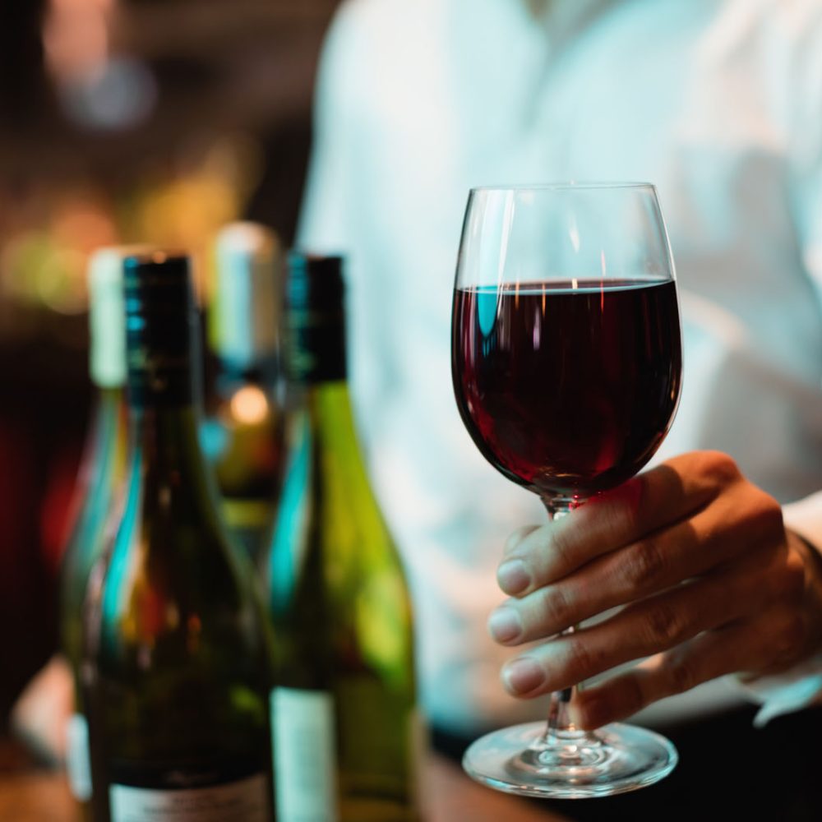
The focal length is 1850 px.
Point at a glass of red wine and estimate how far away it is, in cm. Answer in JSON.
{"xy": [566, 408], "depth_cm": 56.7}
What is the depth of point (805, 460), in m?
0.955
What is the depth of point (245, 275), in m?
0.837
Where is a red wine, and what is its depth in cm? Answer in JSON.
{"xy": [567, 378], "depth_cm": 56.5}
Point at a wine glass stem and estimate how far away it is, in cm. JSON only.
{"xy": [561, 697], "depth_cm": 59.6}
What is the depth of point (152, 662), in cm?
77.8
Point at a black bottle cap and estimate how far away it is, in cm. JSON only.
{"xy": [159, 327], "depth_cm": 67.7}
